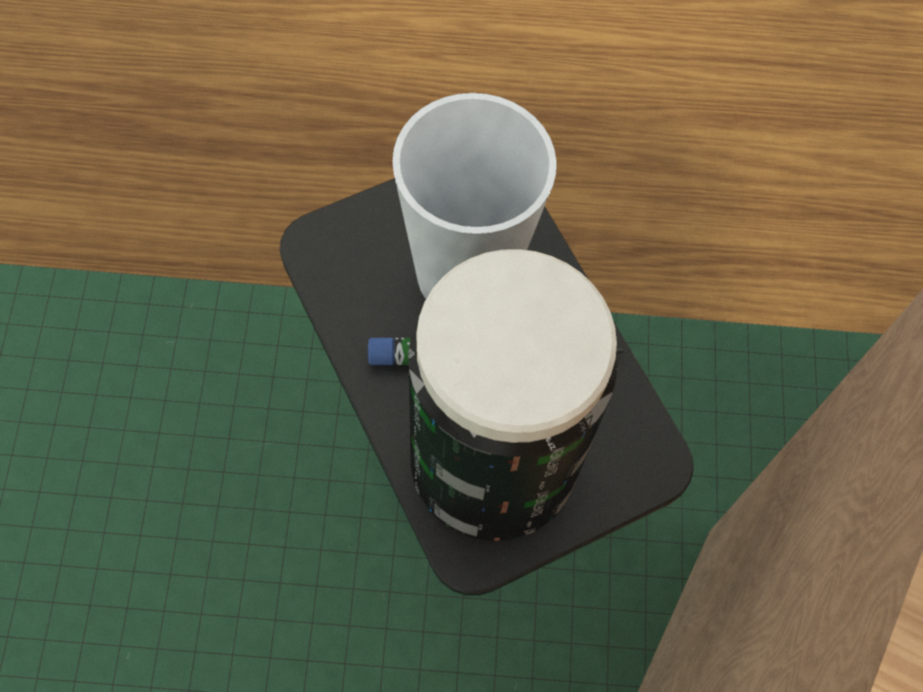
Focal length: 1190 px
closest to cam between the cup at x=470, y=180 and the jar at x=507, y=391?
Answer:
jar
Give the depth of the spot at pixel x=488, y=561 relative to the camera. I need it in cm. Digits only.
Answer:
56.5
Can you tell how far the spot at pixel x=570, y=474 is from the camera, in cm? Digits only.
Answer:
50.4
